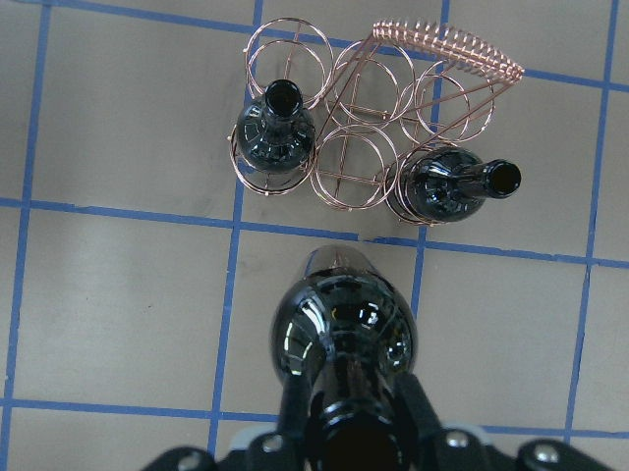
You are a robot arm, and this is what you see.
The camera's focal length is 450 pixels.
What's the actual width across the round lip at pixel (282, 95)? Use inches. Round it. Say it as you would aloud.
One inch.
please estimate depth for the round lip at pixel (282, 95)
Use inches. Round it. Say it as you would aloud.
Twelve inches.
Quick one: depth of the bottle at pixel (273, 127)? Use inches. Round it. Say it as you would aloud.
Thirteen inches.
